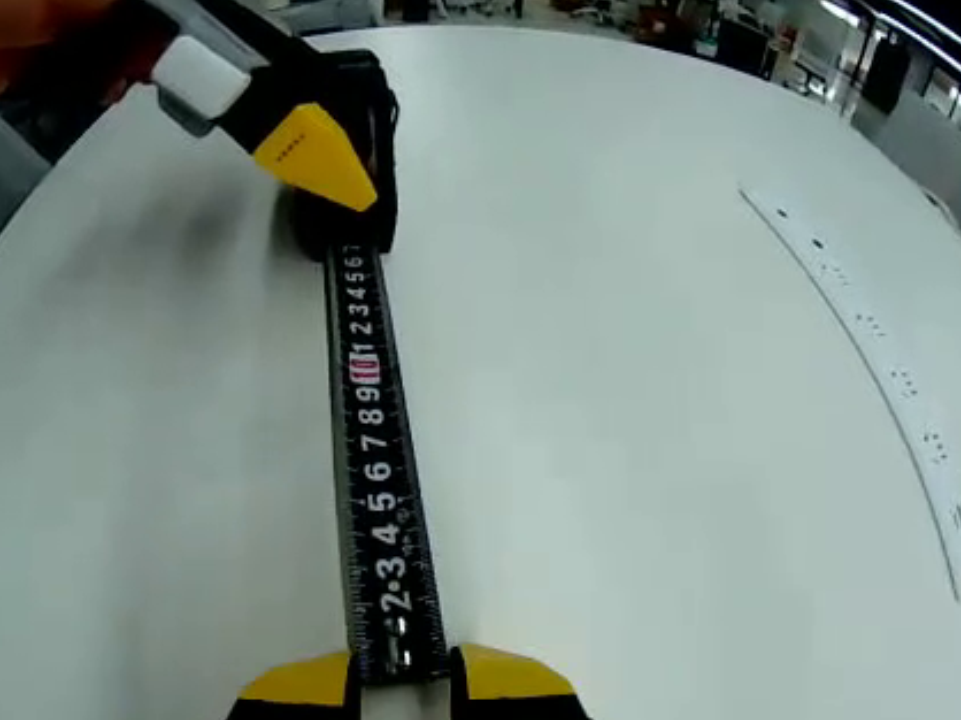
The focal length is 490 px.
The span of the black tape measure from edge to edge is 0.022 m.
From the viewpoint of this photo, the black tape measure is 0.114 m away.
